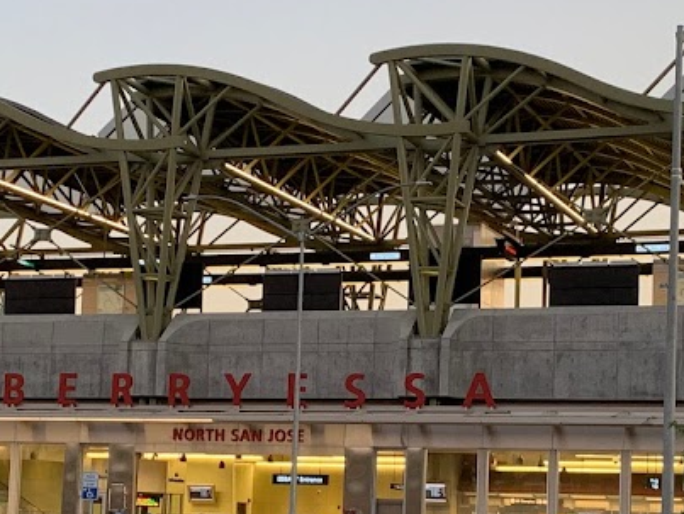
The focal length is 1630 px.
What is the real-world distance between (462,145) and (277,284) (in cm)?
1011

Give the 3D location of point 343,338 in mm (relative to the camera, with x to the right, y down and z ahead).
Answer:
(54, 2389, 47781)

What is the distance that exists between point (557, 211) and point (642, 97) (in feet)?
35.2

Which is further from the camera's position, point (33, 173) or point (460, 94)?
point (33, 173)

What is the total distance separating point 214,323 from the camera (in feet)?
163

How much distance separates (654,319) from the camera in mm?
44545

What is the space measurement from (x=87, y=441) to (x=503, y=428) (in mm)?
13203

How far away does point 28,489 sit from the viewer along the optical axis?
50439 mm

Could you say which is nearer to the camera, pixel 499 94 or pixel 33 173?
pixel 499 94

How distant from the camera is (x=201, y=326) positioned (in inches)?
1966

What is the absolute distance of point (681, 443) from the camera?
41602 mm

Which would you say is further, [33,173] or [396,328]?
[33,173]

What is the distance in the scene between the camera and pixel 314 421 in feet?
151

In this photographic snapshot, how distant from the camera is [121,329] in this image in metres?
51.0

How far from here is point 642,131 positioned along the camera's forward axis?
144 feet

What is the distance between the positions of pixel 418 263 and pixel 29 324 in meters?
13.5

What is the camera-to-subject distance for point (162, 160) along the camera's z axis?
49.8 meters

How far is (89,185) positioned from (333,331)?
1343 centimetres

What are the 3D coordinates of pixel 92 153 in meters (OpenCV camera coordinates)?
(-7.64, -3.15, 50.86)

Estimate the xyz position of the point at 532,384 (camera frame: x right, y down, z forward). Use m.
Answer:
(5.31, 3.55, 45.30)

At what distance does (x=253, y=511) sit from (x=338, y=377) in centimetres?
475
